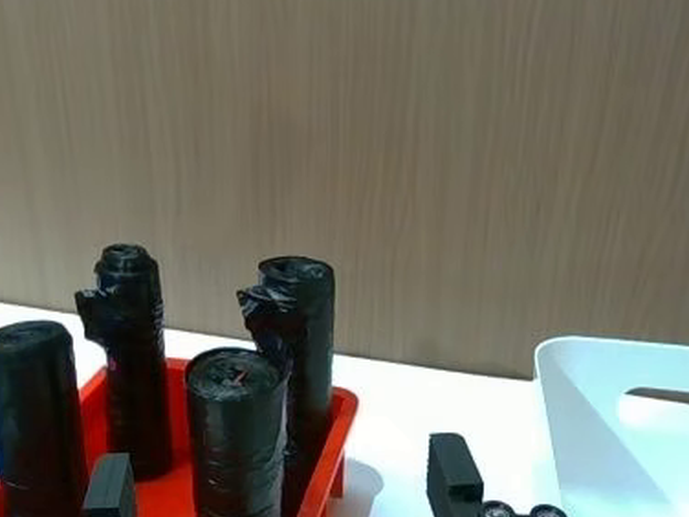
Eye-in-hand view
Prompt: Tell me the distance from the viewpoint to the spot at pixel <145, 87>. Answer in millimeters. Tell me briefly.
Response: That's 607 mm.

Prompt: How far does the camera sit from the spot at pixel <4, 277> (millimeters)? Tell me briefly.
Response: It's about 717 mm away.

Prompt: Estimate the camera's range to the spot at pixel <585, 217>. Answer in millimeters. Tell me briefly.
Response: About 575 mm.

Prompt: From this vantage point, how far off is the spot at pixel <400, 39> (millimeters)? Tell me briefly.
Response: 551 mm or so.

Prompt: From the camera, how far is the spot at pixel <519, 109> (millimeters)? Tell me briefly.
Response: It's roughly 554 mm from the lens.

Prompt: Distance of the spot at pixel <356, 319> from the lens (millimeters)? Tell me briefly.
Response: Maybe 651 mm.

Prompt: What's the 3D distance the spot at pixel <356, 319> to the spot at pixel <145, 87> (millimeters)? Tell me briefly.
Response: About 276 mm, straight-line.

